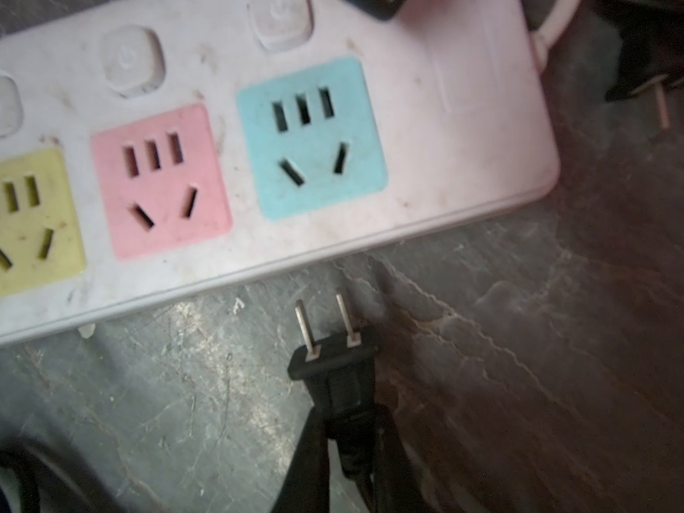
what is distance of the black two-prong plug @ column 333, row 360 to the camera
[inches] 3.2 inches
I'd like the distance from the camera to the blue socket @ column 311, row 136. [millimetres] 78 millimetres
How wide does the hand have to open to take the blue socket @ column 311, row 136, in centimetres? 3.4 centimetres
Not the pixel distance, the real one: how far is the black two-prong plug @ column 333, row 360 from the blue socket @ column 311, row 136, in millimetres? 57 millimetres
